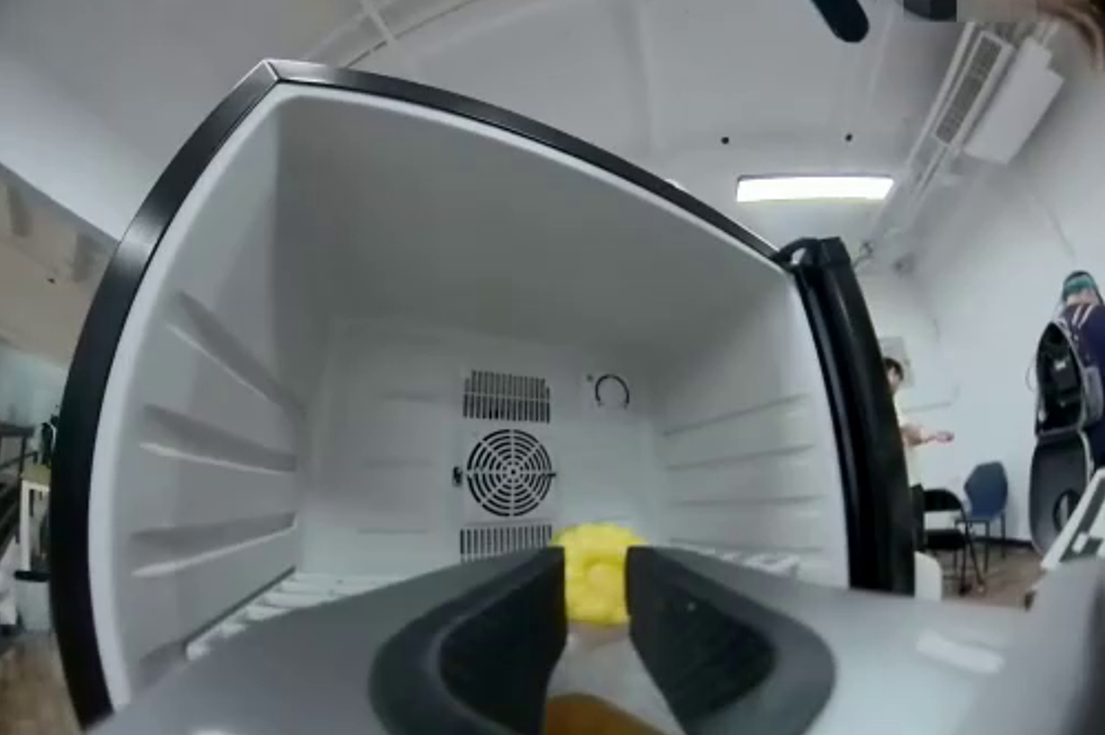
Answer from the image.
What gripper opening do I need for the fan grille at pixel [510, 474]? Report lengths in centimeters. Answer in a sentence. The fan grille at pixel [510, 474] is approximately 8.3 cm in width.
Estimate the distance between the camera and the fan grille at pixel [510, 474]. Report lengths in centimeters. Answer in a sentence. The distance between the lens and the fan grille at pixel [510, 474] is 30.4 cm.
